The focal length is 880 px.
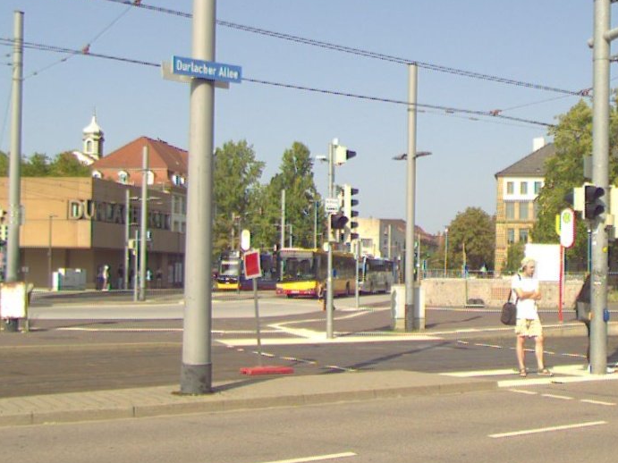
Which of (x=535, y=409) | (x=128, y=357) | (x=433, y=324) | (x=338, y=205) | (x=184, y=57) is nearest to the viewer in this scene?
(x=535, y=409)

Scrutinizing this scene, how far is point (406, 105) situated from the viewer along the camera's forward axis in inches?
981

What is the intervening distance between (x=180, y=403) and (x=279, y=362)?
4.89m

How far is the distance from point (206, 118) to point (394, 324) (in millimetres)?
14684

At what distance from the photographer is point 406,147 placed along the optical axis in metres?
24.8

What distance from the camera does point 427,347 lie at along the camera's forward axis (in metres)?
18.2

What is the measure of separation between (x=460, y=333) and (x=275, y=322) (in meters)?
4.91

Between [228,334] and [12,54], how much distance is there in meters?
8.93

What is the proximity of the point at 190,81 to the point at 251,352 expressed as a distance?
279 inches

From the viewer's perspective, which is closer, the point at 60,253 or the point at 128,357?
the point at 128,357

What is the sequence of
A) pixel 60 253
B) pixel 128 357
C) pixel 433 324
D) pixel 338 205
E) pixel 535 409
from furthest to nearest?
pixel 60 253
pixel 433 324
pixel 338 205
pixel 128 357
pixel 535 409

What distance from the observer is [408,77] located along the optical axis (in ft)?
81.8

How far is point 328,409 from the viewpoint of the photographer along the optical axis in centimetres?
945

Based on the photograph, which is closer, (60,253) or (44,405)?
(44,405)

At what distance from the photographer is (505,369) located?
1351cm

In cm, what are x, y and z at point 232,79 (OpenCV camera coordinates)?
(-91, -177, 1091)

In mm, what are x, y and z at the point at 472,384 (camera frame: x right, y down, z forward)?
(2110, 1890, 11099)

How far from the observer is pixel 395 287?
24.9 meters

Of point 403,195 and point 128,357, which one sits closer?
point 128,357

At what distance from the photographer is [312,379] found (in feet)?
37.4

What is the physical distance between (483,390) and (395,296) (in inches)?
558

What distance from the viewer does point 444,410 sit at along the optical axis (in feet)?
30.1

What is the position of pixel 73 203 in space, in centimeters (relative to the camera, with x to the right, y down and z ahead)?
(-1601, -185, 6299)
